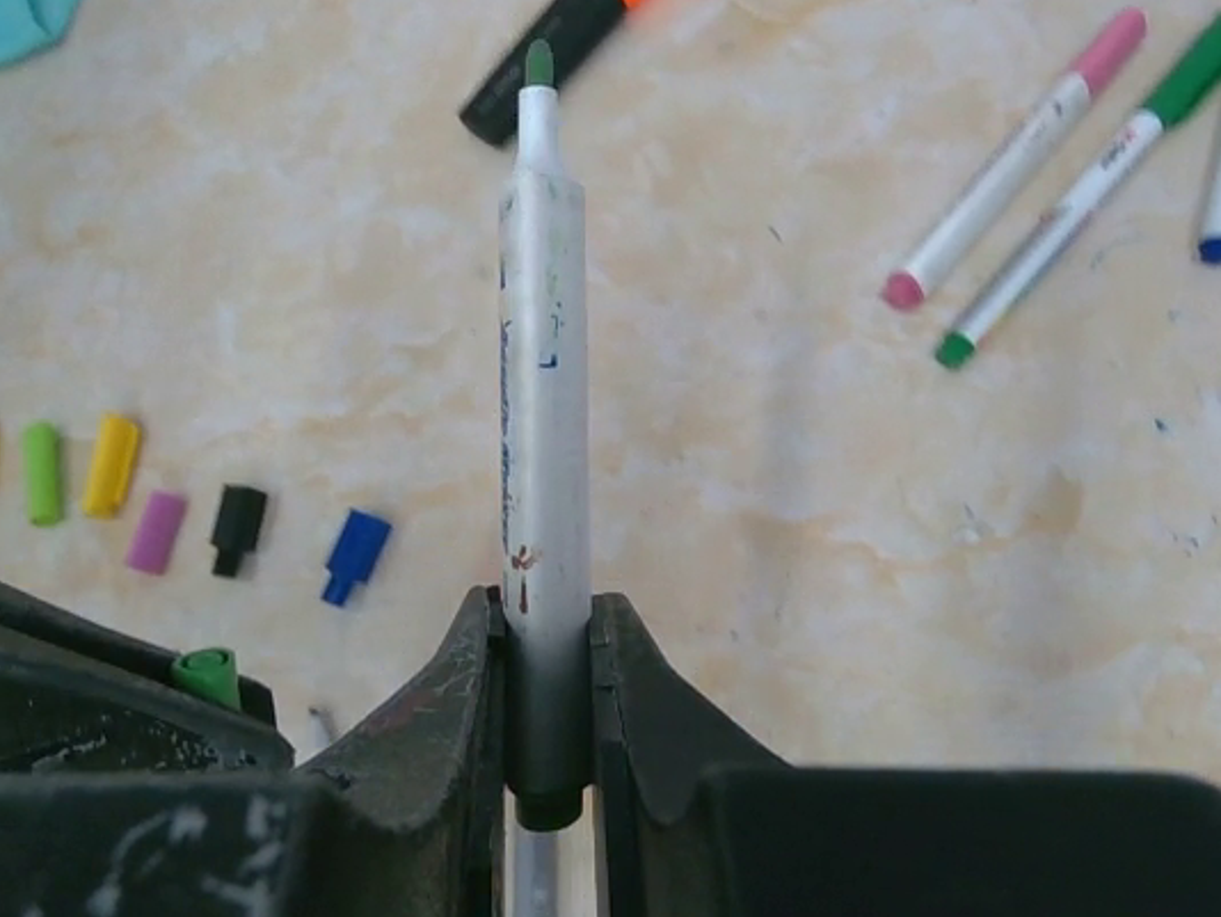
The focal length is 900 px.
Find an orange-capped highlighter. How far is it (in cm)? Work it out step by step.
Location: (568, 35)
Endpoints: (542, 9), (591, 54)
Apparent size = √((591 − 542)² + (54 − 9)²) = 67 px
Physical size ≈ 2.6 cm
Depth = focal length × physical size / apparent size = 900 × 2.6 / 67 = 34.9 cm
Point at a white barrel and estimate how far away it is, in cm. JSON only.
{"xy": [540, 332], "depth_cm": 12.3}
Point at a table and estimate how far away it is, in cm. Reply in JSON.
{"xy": [769, 561], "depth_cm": 27.6}
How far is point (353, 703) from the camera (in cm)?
29.9
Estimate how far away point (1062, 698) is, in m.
0.244
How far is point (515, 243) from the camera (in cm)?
12.6
